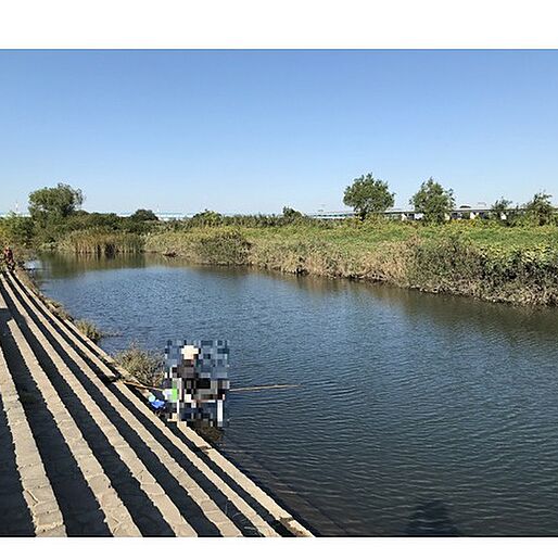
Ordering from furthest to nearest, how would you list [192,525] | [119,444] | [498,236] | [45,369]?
[498,236], [45,369], [119,444], [192,525]

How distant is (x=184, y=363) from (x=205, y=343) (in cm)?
81

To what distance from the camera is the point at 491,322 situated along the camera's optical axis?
15048mm

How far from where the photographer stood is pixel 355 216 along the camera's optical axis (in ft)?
178

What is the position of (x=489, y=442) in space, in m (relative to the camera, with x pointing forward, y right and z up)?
(7.20, 2.68, -2.09)

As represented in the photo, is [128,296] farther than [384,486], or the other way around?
[128,296]

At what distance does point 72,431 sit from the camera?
18.0 feet

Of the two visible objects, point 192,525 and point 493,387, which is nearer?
point 192,525

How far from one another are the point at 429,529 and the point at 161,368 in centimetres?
560

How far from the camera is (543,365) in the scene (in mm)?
10789

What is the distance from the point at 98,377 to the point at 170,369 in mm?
1624

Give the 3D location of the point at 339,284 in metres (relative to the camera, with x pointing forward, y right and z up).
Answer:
(24.11, 2.55, -0.25)

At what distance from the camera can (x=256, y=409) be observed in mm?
8370

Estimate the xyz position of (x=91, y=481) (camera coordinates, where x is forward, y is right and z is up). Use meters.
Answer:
(4.47, -1.46, -1.58)

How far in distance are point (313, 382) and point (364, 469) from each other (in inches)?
133

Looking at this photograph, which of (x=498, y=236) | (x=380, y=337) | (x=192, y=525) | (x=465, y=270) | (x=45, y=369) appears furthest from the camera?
(x=498, y=236)

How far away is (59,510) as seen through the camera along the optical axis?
3.85m

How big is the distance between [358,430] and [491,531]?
258 centimetres

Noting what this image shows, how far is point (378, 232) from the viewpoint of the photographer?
35.1 meters

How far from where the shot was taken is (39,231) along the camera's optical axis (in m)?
53.1

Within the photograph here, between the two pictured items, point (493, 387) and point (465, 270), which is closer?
point (493, 387)

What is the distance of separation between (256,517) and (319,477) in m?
1.92

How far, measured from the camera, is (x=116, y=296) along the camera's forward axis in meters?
21.7
